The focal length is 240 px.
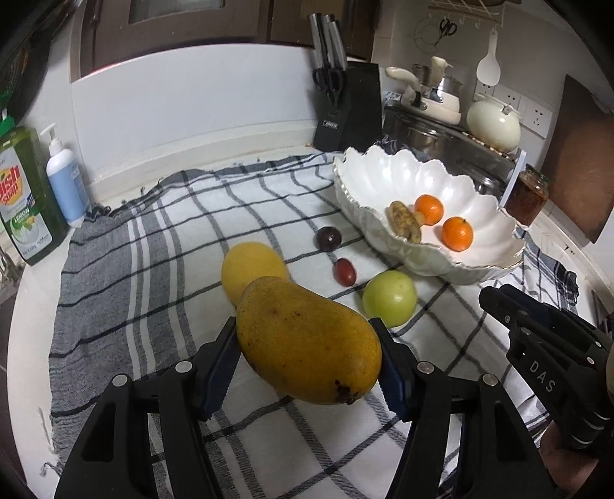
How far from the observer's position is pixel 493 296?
0.442ft

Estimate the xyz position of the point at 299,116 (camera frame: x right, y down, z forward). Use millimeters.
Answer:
(-12, -342, 485)

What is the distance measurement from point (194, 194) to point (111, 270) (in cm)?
17.1

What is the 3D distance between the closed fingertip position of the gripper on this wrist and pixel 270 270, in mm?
59

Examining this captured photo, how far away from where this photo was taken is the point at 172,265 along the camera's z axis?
22.6 cm

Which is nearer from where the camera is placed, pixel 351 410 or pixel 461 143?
pixel 351 410

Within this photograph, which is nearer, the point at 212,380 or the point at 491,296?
the point at 212,380

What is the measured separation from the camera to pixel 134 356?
149 mm

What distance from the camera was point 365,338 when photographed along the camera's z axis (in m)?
0.09

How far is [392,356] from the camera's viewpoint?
8.1 cm

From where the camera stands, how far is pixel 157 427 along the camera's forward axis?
0.11 m

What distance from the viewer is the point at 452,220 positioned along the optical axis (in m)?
0.26

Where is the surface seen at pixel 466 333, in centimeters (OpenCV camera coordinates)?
(16.5, 7.4, 19.2)

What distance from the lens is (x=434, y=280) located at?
24.2 cm

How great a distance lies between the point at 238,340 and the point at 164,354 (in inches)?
4.27

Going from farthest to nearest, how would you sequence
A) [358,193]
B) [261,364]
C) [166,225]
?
[358,193] > [166,225] > [261,364]

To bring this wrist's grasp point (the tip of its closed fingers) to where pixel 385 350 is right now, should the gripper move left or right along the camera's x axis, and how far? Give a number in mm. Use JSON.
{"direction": "right", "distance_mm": 33}

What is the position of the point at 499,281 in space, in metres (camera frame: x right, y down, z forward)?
(0.274, 0.030, 0.246)

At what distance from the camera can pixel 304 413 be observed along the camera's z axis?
14.0 centimetres

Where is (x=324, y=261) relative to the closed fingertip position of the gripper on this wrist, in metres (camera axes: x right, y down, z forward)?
(0.022, -0.033, 0.118)

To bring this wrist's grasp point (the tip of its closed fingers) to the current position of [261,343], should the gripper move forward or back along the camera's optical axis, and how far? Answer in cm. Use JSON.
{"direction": "back", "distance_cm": 3.9}

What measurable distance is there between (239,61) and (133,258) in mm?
395

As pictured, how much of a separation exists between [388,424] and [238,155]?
0.50m

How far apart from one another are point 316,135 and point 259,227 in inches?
13.34

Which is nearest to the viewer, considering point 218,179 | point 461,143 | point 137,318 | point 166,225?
point 137,318

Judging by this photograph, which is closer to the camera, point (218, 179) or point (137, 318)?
point (137, 318)

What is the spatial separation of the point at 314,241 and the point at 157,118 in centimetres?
36.6
